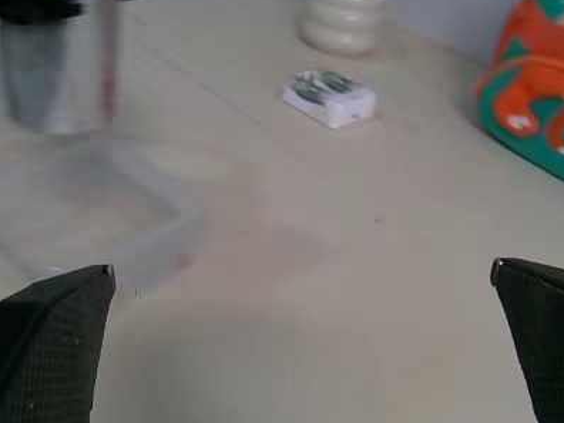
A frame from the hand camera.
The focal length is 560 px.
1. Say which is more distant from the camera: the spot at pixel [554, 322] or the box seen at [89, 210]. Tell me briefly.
Probably the box seen at [89, 210].
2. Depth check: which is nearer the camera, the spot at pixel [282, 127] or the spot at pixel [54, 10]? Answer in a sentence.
I'd say the spot at pixel [54, 10].
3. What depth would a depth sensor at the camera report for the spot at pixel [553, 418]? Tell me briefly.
About 8.3 centimetres from the camera.
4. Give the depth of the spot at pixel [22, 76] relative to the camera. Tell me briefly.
Approximately 28.4 centimetres.
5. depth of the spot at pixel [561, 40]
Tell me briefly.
Estimated at 51.4 centimetres.
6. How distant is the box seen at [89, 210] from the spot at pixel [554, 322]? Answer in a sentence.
I get 33.4 centimetres.
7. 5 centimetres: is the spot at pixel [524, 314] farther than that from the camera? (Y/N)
Y
